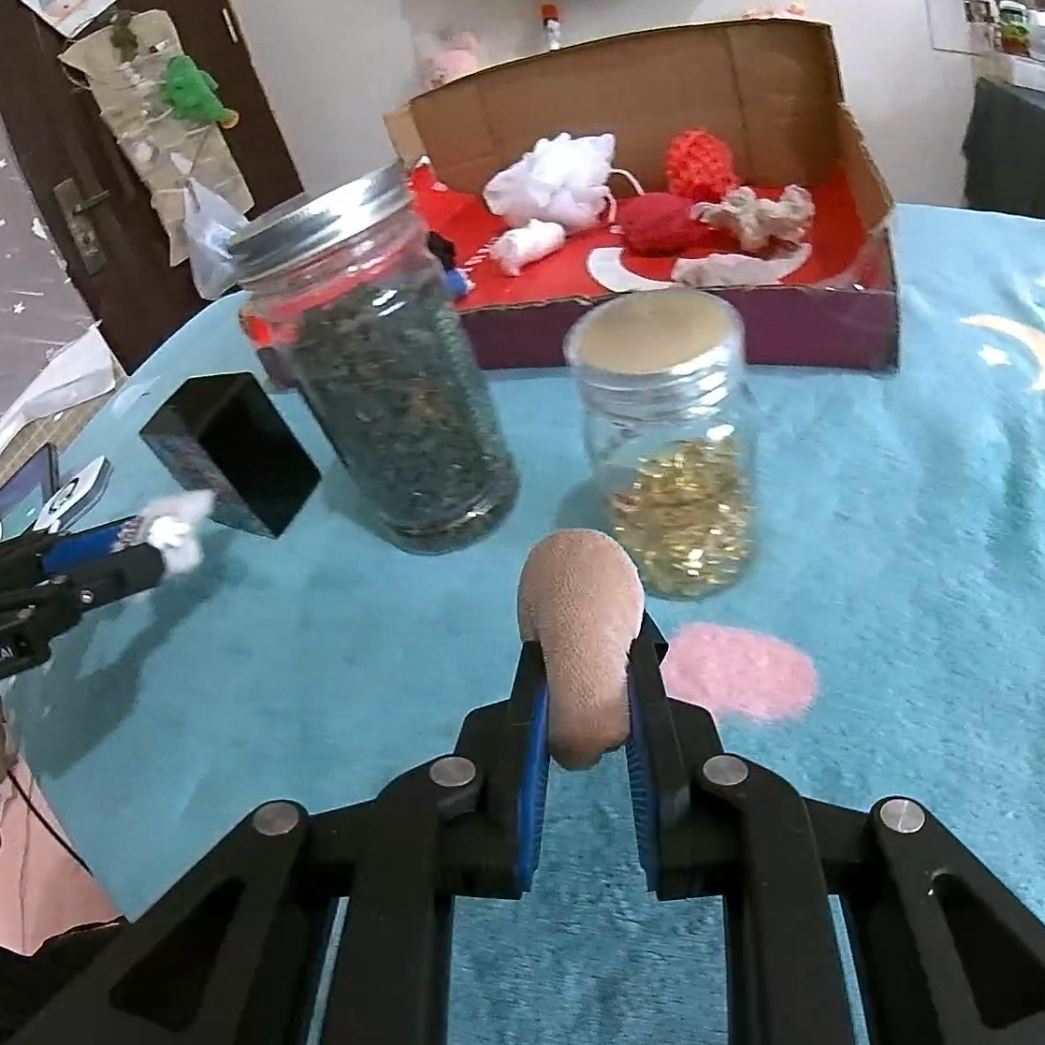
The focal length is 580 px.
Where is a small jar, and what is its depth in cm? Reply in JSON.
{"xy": [658, 360], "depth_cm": 11.7}
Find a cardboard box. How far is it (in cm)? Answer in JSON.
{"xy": [761, 85], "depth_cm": 32.0}
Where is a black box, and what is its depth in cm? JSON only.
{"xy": [221, 436], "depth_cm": 20.3}
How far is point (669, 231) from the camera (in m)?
0.308
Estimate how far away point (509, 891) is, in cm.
6.3
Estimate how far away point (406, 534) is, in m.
0.201
